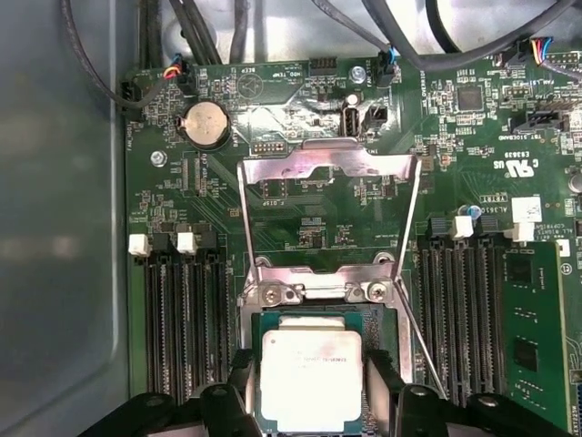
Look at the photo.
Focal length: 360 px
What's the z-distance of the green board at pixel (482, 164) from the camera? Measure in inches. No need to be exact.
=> Approximately 6 in.
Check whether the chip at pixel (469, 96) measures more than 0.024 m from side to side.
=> No.
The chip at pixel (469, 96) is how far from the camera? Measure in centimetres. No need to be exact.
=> Approximately 17 cm.
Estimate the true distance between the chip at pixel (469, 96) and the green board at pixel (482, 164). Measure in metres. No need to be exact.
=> Approximately 0.03 m.
